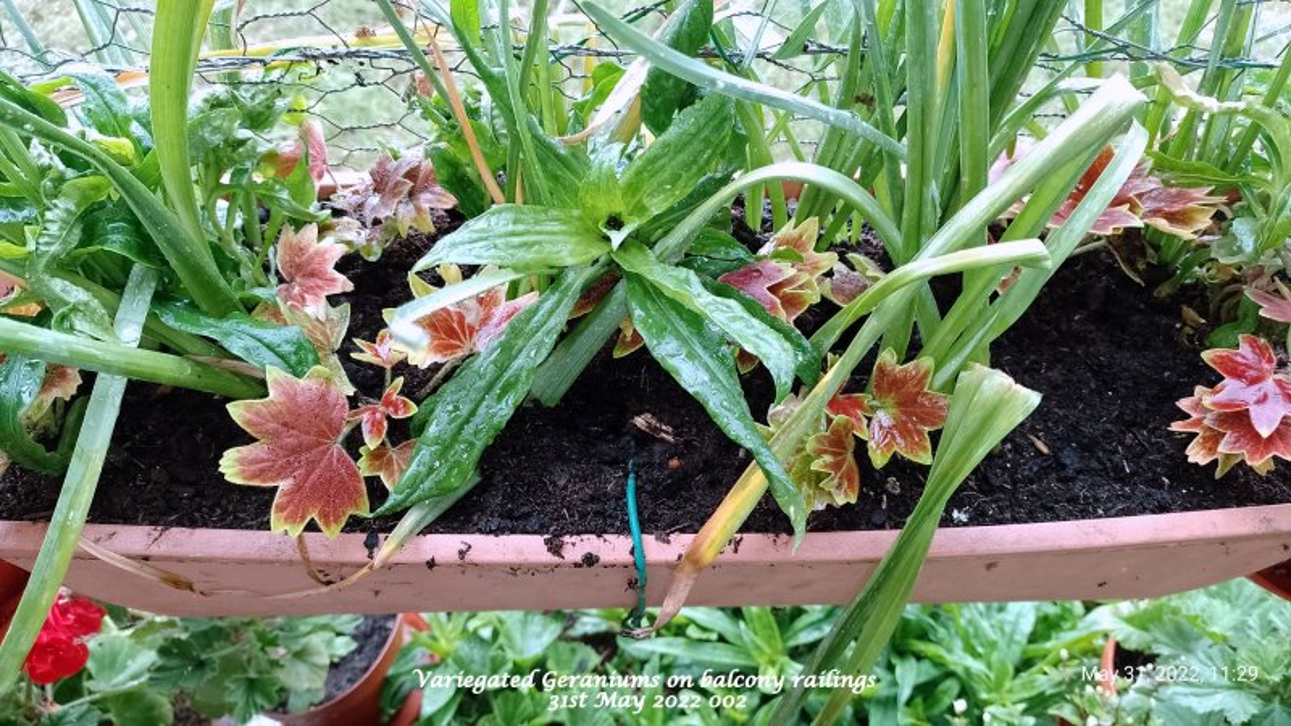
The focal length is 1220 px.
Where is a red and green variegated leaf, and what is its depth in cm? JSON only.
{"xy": [299, 452], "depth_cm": 45.7}
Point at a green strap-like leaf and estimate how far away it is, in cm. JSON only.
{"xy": [709, 379], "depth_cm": 43.4}
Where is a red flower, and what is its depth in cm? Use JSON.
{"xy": [63, 639], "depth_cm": 56.1}
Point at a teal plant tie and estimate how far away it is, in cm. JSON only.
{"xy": [636, 550], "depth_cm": 45.3}
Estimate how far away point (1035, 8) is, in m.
0.46
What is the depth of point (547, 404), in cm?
50.6
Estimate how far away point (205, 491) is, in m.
0.49
